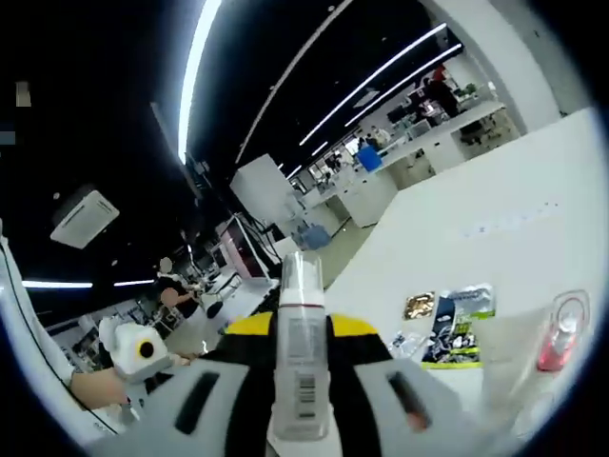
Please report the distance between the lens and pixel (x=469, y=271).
28.2 centimetres
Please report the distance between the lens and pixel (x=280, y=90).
275.1 centimetres
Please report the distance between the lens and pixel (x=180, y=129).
180.7 centimetres
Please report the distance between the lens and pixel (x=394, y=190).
269.5 centimetres
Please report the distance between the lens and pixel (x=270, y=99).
270.4 centimetres
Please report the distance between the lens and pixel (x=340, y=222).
404.7 centimetres
